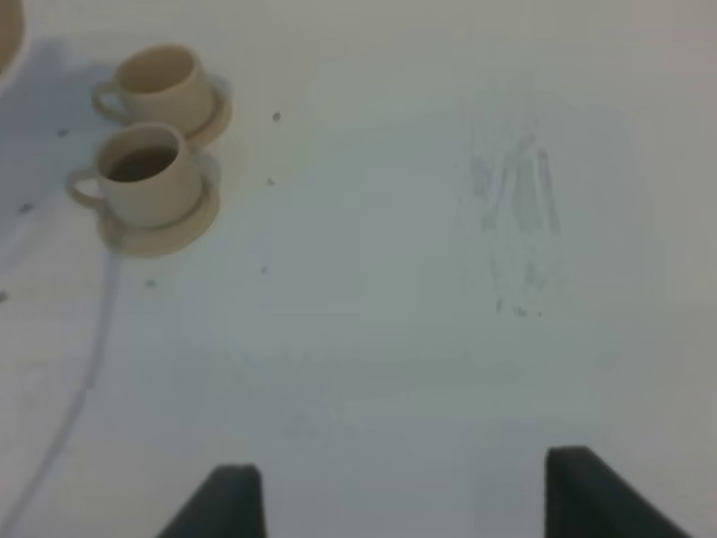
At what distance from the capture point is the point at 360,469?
1.334ft

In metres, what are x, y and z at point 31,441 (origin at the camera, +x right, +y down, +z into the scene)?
(-0.170, 0.090, 0.444)

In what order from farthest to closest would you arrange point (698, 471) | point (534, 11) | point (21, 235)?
point (534, 11) → point (21, 235) → point (698, 471)

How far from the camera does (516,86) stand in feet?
1.90

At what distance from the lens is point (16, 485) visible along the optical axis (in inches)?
16.88

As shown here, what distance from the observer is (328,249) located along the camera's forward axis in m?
0.50

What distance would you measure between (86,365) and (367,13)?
13.79 inches

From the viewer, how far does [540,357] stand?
0.43 m

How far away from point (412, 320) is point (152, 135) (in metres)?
0.20

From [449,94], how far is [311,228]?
14.6 centimetres

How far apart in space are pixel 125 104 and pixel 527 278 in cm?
29.1

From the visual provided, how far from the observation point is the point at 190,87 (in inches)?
22.19

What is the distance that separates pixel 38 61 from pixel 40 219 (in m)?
0.19

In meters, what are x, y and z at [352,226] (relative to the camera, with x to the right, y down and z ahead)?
(-0.004, -0.026, 0.513)

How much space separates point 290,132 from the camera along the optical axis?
1.899 feet

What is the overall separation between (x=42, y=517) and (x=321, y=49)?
56.9cm

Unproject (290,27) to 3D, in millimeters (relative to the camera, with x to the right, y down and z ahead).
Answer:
(-53, -187, 661)

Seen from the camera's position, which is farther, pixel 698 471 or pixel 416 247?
pixel 416 247

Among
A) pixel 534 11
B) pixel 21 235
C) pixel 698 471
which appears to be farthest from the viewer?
pixel 534 11

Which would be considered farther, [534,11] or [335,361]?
[534,11]

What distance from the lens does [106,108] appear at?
61.5 cm

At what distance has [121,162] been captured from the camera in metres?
0.52
